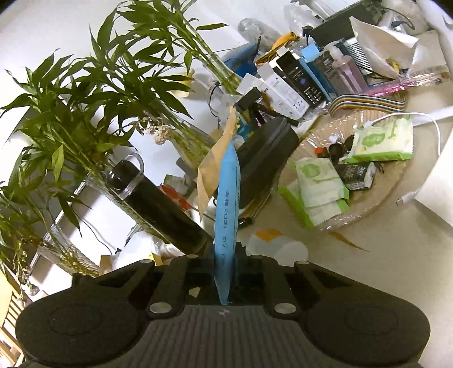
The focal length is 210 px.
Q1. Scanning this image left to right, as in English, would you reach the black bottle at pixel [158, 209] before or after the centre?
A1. before

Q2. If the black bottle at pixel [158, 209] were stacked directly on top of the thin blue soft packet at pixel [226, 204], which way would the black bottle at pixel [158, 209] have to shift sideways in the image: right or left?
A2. right

